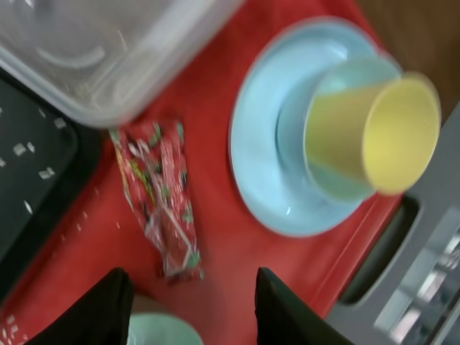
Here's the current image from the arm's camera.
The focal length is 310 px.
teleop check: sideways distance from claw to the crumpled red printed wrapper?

Approximately 25 millimeters left.

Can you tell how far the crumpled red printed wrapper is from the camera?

About 234 millimeters from the camera.

